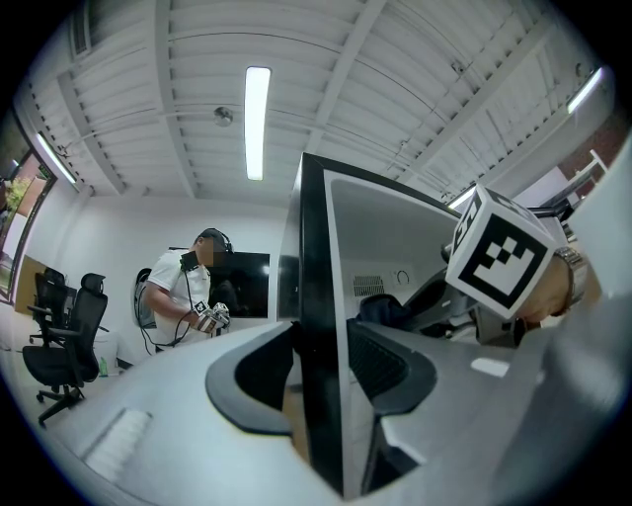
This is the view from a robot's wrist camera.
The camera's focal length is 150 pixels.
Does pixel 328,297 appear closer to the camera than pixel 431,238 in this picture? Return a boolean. True
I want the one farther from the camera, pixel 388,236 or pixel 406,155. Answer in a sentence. It's pixel 406,155.
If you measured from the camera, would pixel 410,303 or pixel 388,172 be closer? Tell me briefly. Pixel 410,303, by the look of it.
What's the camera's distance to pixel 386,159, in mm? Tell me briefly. About 1811 millimeters from the camera.
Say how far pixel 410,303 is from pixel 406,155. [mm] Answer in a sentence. I get 2357 millimeters.
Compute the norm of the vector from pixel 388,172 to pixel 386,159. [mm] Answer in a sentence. It's about 249 millimeters.
